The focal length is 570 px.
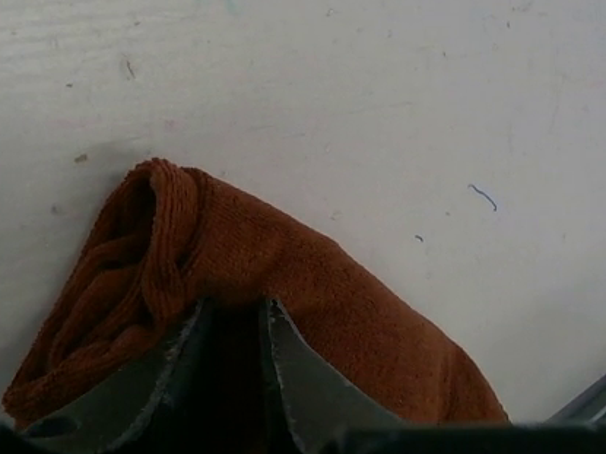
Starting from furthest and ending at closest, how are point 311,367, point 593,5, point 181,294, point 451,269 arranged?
point 593,5 > point 451,269 > point 181,294 > point 311,367

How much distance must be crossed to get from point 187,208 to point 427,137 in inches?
4.98

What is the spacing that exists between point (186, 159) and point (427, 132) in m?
0.11

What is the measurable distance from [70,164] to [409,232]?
137 mm

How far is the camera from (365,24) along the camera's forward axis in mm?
209

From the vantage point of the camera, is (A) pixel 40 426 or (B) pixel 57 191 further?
(B) pixel 57 191

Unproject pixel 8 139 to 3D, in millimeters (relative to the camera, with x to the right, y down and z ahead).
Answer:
(-76, -23, 141)

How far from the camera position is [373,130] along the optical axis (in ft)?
0.71

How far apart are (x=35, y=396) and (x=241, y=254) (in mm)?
60

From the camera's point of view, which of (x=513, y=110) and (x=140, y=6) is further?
(x=513, y=110)

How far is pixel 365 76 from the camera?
0.21 m

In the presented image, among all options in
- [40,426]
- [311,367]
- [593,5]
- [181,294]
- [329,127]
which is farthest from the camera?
[593,5]

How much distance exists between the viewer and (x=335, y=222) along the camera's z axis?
0.692ft

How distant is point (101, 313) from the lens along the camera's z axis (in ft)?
0.47

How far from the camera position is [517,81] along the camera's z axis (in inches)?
10.57

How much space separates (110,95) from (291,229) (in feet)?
0.21

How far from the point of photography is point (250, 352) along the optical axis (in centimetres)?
14.4

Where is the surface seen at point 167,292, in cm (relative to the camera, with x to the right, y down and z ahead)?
(-3.3, 1.6, 13.7)

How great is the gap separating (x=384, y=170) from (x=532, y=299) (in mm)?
126

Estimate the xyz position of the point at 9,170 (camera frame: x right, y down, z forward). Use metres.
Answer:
(-0.076, -0.015, 0.143)

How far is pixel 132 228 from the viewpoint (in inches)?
5.97

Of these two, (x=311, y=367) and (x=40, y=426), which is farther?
(x=311, y=367)

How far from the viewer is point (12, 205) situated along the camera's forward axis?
0.14 m
